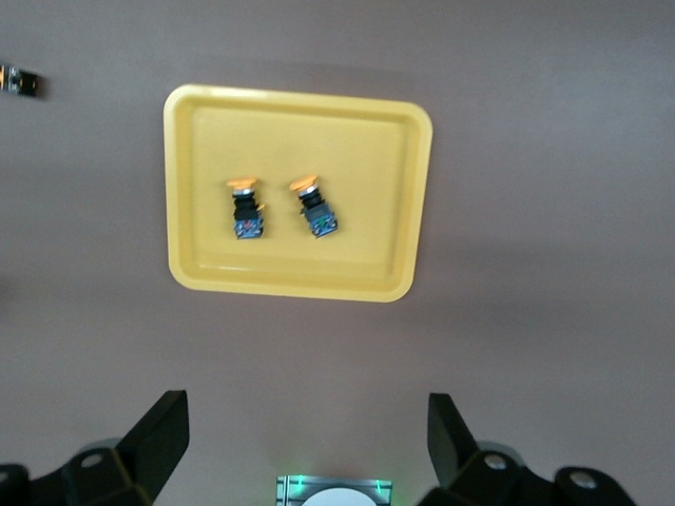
**Question:** distance camera the yellow tray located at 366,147
[centimetres] A rough figure will do. Reply in plain English.
**Answer:** Roughly 54 centimeters from the viewpoint.

**Question:** gripper has to go left to reach the yellow tray? Reply YES or NO.
**Answer:** NO

**Question:** To get the tool pointing straight at the yellow cap located at 303,183, which way do I go and by how much? [centimetres] A rough figure will do. Reply in plain English.
**Answer:** 3 centimeters left and 11 centimeters up in the gripper's own frame.

**Question:** Vertical misalignment, gripper frame, to the yellow tray: how much and which way? [centimetres] A rough figure will do. Reply in plain English.
**Answer:** Target offset 16 centimeters up.

**Question:** After going 30 centimeters forward, am I still short of the yellow cap located at 303,183? Reply YES or NO.
**Answer:** YES

